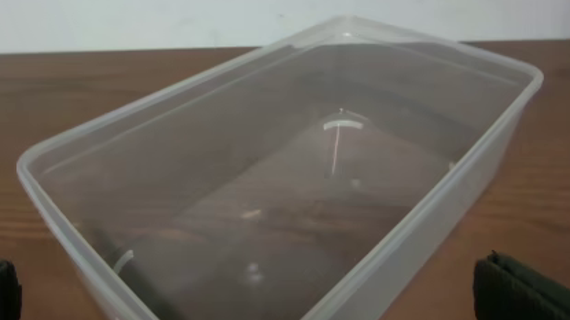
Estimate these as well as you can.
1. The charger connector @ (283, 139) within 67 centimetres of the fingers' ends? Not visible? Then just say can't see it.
can't see it
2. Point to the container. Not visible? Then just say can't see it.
(341, 173)
